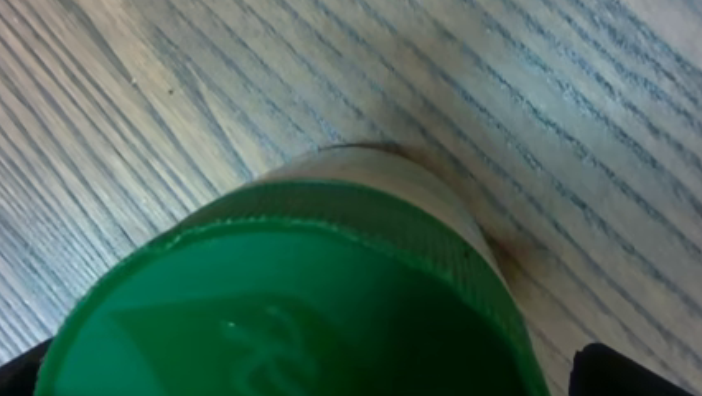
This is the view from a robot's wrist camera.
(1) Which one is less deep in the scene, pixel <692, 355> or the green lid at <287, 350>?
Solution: The green lid at <287, 350>
